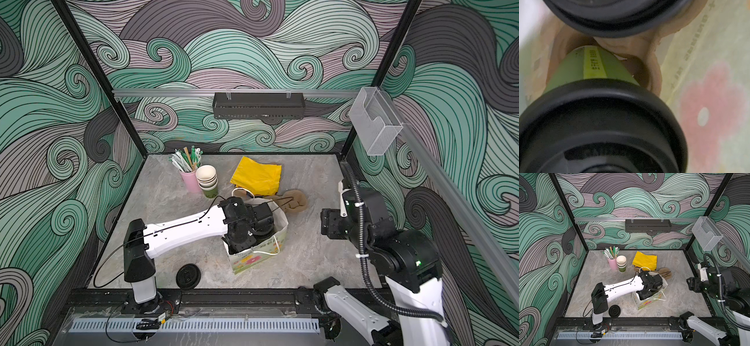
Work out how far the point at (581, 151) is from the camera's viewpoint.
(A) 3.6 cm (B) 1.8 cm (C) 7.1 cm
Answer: C
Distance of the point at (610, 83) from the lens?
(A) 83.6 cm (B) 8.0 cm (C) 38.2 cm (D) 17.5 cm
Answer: B
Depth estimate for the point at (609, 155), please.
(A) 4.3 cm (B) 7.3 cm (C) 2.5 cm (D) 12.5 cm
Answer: B
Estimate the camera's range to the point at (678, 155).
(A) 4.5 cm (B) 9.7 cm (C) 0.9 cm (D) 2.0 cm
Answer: B
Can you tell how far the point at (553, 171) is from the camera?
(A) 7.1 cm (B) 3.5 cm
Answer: A
